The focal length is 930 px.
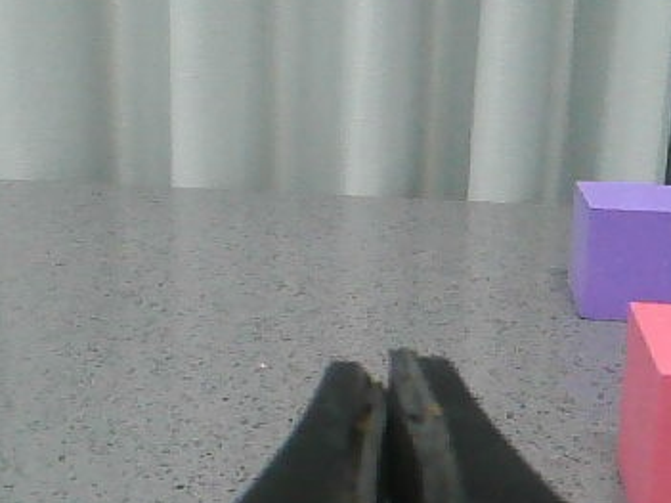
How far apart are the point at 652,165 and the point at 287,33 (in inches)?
11.59

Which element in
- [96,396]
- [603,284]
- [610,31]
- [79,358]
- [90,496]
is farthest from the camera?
[610,31]

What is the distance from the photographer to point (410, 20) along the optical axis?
0.69m

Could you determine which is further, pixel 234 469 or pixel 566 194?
pixel 566 194

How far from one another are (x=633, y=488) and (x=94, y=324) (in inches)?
10.59

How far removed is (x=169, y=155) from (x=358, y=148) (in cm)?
15.3

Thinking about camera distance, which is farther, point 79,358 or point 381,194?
point 381,194

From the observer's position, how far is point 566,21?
0.69 metres

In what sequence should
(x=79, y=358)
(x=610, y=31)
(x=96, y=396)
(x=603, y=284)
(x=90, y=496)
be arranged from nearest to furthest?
(x=90, y=496) → (x=96, y=396) → (x=79, y=358) → (x=603, y=284) → (x=610, y=31)

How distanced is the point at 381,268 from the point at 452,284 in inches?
1.82

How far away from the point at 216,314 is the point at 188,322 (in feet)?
0.05

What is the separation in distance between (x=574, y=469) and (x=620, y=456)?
1.7 centimetres

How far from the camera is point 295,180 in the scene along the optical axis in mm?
749

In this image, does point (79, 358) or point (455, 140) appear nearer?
point (79, 358)

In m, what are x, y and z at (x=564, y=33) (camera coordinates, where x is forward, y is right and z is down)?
(0.689, 0.172, -0.163)

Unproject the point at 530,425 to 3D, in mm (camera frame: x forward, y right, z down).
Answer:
(370, 77, 68)

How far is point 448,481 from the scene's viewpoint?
87 mm

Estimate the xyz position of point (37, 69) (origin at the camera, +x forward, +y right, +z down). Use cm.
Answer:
(72.3, -22.6, -13.8)

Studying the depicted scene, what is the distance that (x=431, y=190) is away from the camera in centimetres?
74.2

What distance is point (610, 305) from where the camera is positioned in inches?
18.78

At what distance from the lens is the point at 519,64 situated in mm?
680

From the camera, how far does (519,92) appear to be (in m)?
0.69

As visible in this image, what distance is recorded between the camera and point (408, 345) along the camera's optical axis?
0.44 meters
